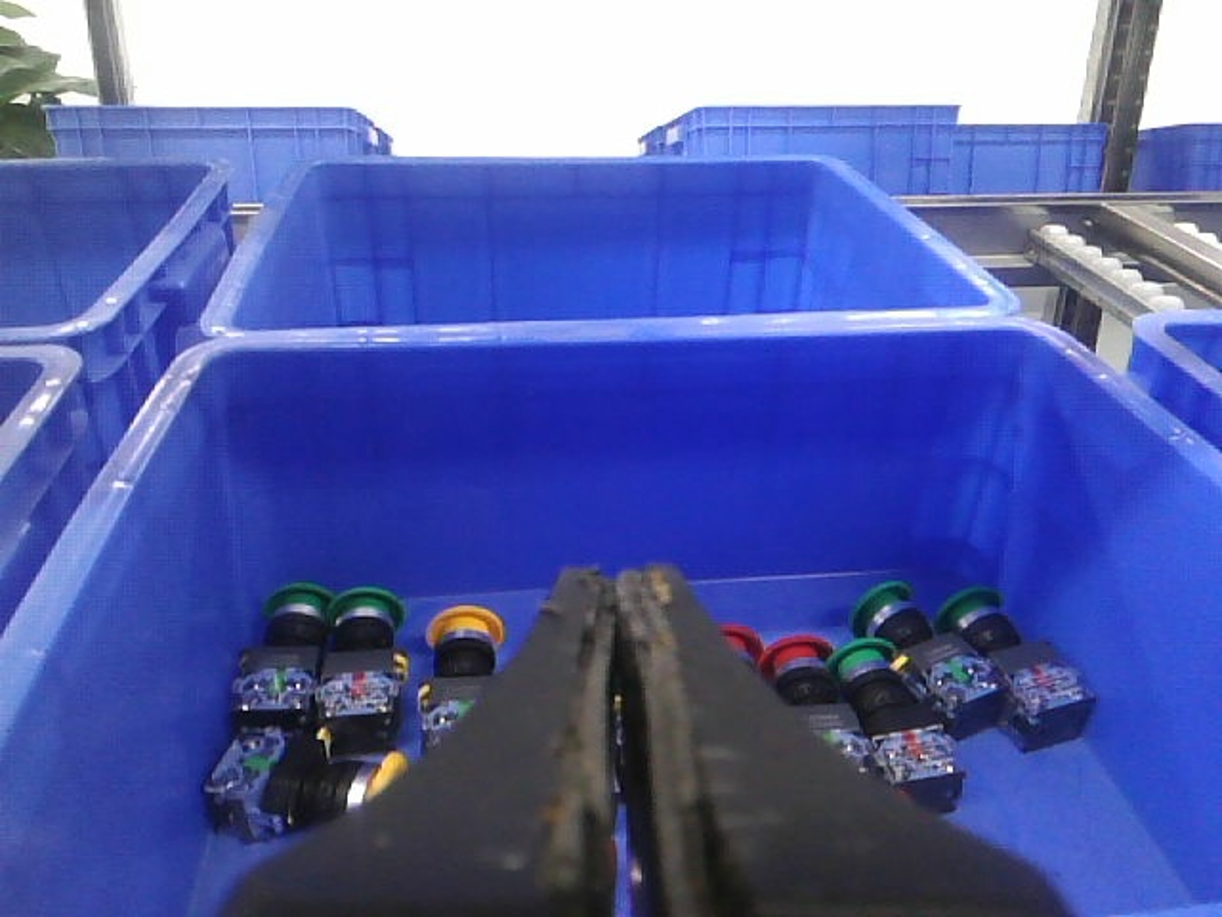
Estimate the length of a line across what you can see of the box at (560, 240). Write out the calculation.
True size ≈ 43.0 cm
Edges: (241, 249), (930, 231)
Apparent size = √((930 - 241)² + (249 - 231)²) = 689 px
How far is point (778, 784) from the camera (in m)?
0.073
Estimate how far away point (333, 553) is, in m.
0.487
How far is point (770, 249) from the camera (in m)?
0.780
